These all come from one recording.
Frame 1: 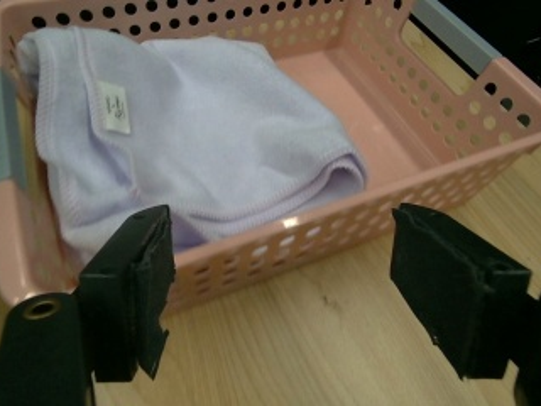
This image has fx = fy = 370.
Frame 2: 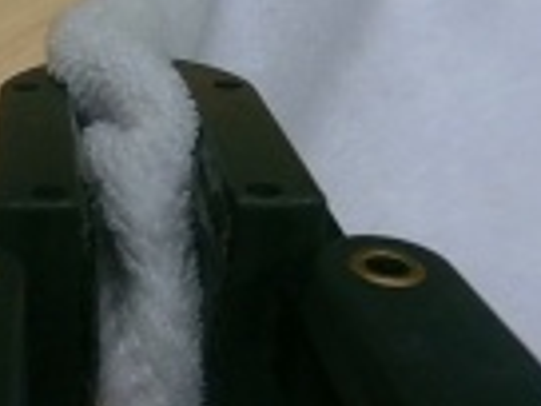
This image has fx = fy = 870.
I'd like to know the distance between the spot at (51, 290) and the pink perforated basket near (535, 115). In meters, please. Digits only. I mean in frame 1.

0.273

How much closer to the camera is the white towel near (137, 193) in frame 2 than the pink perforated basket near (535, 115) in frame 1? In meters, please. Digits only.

0.129

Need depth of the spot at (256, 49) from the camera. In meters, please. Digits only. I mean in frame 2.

0.160

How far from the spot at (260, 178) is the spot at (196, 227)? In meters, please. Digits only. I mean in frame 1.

0.054

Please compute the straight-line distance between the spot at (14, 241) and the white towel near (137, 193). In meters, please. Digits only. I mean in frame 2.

0.019

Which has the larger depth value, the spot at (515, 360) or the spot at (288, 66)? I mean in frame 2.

spot at (288, 66)

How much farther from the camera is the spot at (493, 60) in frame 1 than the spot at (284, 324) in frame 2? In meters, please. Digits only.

0.154

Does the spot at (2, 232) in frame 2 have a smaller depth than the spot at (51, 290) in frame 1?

Yep.

